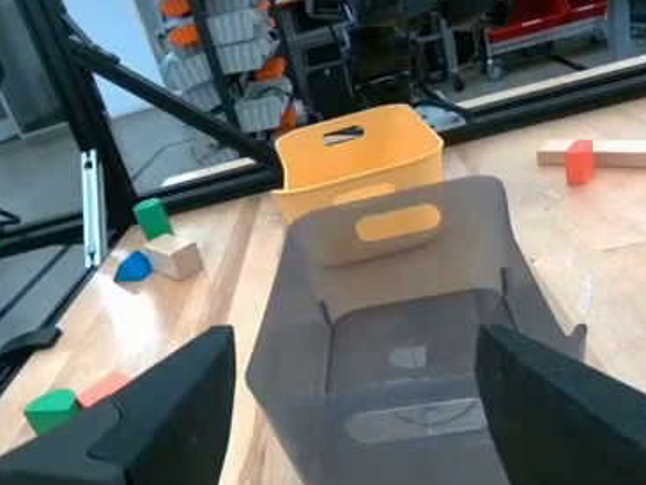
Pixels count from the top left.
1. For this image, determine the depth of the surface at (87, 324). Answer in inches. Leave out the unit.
19.7
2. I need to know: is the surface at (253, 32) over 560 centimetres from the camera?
No
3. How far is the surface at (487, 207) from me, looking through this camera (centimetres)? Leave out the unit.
36.2
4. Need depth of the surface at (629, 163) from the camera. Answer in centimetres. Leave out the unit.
50.1
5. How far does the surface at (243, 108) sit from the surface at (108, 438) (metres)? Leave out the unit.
2.718
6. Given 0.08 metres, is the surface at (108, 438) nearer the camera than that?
Yes
